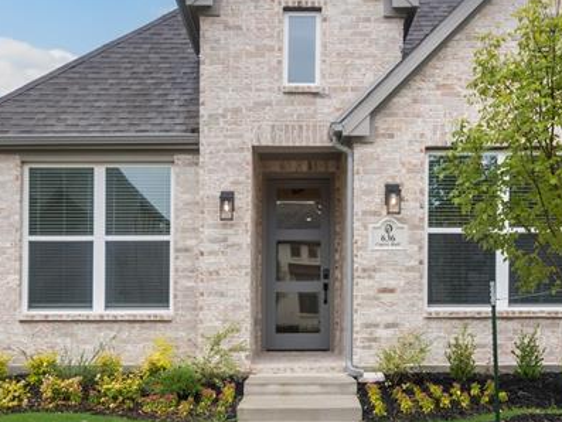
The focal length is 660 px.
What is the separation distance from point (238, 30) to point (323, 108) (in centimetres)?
167

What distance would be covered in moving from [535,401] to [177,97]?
7.16 meters

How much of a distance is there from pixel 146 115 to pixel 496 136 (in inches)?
226

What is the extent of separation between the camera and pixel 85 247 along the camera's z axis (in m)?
10.2

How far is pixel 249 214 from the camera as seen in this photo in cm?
953

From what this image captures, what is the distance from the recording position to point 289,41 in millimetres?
10230

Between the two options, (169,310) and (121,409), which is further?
(169,310)

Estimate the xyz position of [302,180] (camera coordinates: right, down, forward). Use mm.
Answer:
(368, -448, 11108)

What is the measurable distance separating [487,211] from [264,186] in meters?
4.86

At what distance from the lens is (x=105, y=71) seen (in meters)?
11.8

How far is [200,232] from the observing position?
9638 millimetres

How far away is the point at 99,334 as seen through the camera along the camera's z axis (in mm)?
9893

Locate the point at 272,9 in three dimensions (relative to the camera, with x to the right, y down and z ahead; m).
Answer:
(-0.10, -2.85, 10.19)

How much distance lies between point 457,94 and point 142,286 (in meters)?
5.40

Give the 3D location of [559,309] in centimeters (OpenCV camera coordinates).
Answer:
(395, 140, 904)

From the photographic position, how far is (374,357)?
884 cm

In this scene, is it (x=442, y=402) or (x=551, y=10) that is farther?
(x=551, y=10)

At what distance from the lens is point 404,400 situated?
24.4 ft

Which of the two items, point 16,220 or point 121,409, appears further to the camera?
point 16,220

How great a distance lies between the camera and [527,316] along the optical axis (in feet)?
29.6

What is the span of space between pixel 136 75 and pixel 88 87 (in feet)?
2.68
